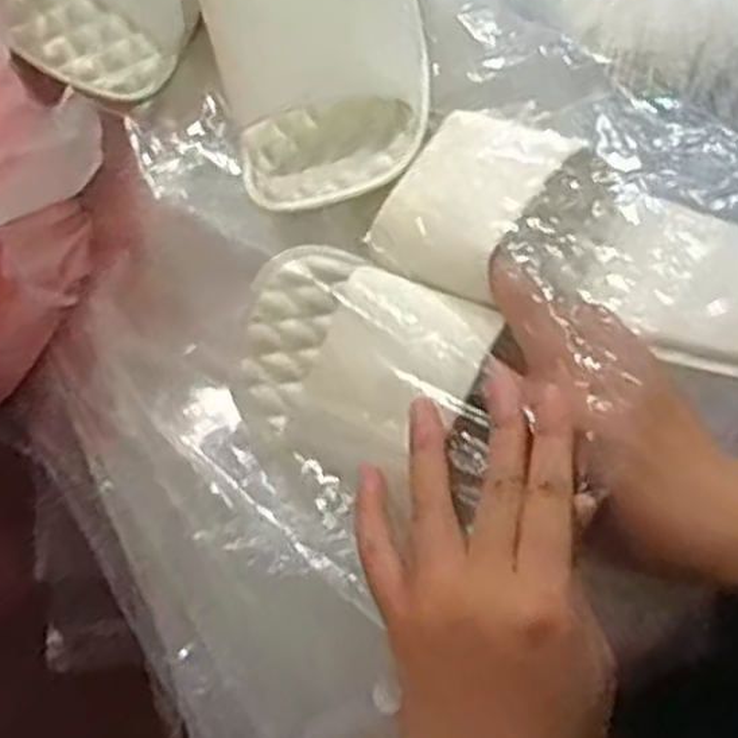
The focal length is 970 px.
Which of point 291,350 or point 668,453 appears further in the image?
point 291,350

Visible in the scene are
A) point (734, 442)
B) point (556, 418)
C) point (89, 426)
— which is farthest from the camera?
point (89, 426)

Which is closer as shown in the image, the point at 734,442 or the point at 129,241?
the point at 734,442

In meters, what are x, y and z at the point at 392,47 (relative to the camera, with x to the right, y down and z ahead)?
(0.011, -0.157, 0.457)

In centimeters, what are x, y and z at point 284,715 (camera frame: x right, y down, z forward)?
(-3.5, 14.8, 45.6)

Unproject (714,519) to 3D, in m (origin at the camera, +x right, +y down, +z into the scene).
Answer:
(0.133, 0.057, 0.376)

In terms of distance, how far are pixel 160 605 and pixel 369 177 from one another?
0.22m

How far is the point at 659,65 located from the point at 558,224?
0.544ft

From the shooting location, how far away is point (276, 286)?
1.498 feet

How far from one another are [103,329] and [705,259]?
11.63 inches

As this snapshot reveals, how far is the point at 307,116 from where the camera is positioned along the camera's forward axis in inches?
18.64

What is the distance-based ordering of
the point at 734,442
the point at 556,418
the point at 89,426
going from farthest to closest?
the point at 89,426, the point at 734,442, the point at 556,418

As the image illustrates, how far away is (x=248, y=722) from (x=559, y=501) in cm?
19.1

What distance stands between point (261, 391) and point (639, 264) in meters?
0.18

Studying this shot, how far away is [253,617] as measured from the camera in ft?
1.52

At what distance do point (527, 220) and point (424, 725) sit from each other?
200 millimetres

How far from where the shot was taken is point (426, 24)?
480 millimetres

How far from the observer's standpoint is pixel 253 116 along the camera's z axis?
1.569ft

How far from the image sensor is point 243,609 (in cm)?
46.4

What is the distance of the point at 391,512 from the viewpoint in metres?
0.39

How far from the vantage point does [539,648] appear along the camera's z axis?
32.6 centimetres

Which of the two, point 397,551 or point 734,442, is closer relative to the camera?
point 397,551

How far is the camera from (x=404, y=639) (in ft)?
1.17
